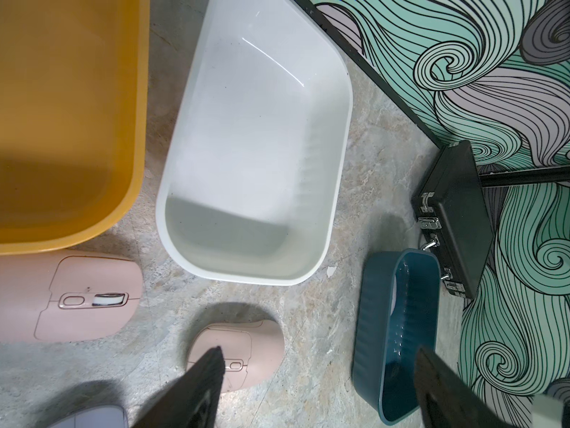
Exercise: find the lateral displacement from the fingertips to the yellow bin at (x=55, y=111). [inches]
7.4 in left
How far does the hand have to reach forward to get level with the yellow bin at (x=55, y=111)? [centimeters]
12.3 cm
